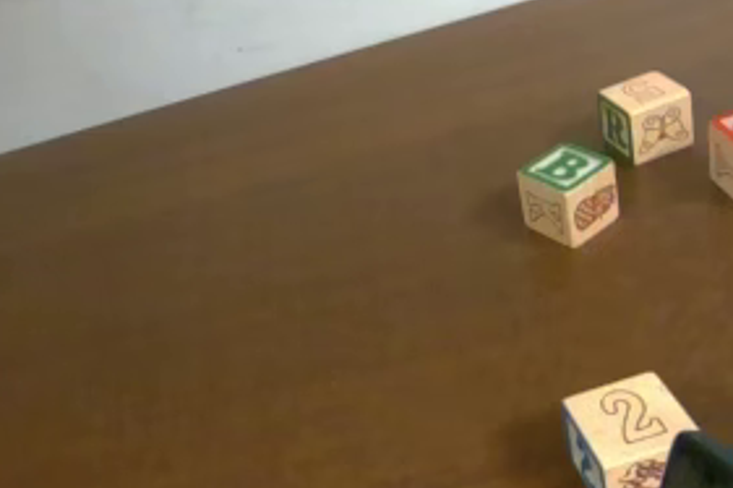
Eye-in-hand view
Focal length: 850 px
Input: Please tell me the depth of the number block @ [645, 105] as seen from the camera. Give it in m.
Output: Around 0.392 m.
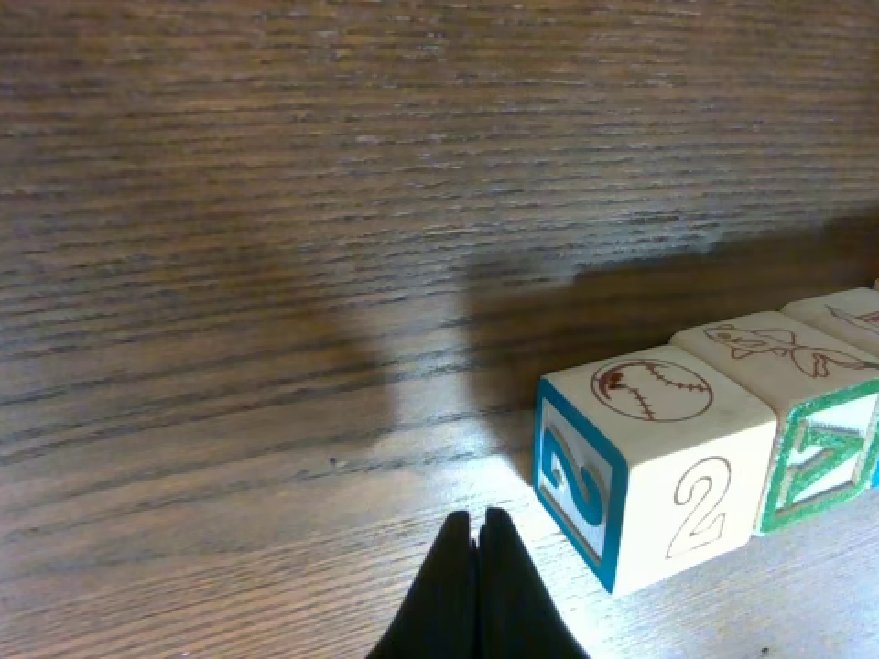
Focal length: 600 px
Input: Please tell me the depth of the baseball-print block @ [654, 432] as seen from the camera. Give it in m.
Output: Around 0.091 m.
